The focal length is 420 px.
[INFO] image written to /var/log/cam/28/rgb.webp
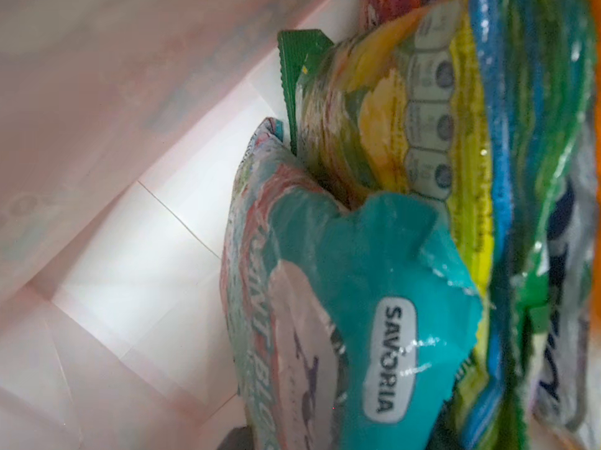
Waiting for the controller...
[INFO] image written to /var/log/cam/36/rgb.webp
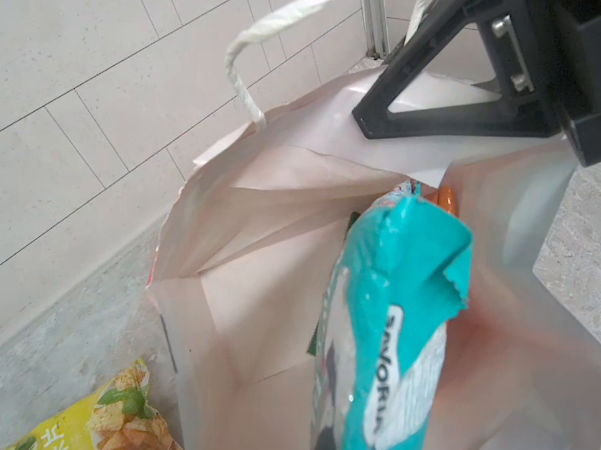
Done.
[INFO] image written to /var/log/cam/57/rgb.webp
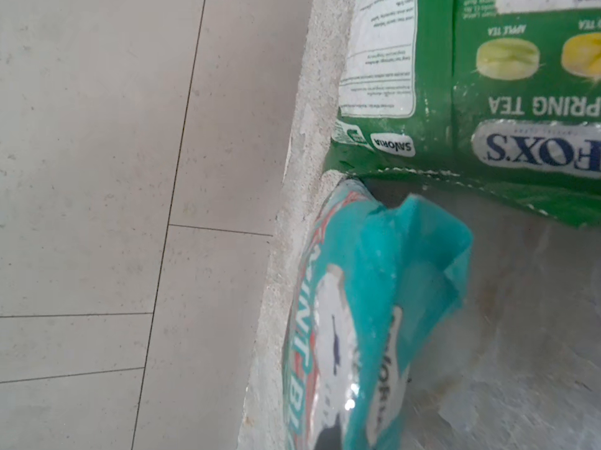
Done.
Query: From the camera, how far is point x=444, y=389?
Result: 16.0 centimetres.
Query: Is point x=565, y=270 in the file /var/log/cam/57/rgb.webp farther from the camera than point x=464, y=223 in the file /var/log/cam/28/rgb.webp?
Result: Yes.
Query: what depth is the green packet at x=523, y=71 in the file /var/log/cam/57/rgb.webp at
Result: 11.6 centimetres.
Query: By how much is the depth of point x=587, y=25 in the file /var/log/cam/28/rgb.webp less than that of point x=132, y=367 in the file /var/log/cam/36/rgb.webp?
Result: 37.7 centimetres.
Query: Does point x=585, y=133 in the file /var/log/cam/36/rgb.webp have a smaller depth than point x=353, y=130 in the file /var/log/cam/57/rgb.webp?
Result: Yes.
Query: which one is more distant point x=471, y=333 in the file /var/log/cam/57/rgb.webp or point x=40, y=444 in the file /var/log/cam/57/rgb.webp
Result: Point x=40, y=444 in the file /var/log/cam/57/rgb.webp.
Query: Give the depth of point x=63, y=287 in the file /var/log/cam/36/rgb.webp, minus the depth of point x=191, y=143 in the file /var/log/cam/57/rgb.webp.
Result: 30.0 centimetres.
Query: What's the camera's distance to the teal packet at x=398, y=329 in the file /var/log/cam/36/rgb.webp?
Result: 8.3 centimetres.
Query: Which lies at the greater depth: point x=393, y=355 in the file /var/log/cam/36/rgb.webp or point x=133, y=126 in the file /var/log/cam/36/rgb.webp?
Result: Point x=133, y=126 in the file /var/log/cam/36/rgb.webp.
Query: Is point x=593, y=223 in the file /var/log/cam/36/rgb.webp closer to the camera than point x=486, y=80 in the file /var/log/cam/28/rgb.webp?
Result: No.
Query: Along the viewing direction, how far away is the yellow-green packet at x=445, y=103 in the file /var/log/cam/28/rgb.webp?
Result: 8.6 centimetres.
